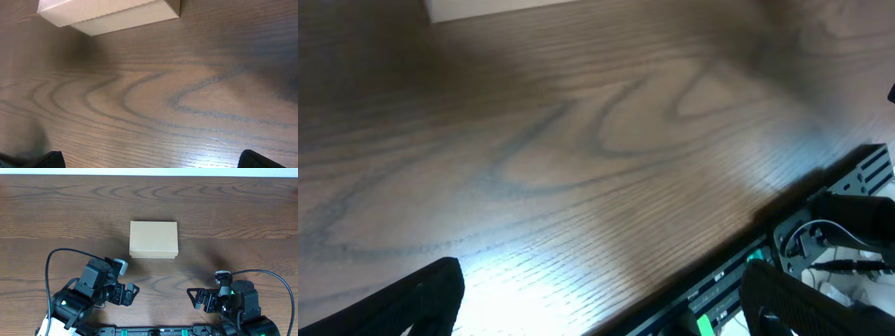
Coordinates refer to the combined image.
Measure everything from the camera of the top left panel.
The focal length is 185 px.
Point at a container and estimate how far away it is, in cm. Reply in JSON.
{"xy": [107, 10], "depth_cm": 25.3}
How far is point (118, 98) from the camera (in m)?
0.318
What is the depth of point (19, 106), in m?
0.498
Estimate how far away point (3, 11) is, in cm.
61.7
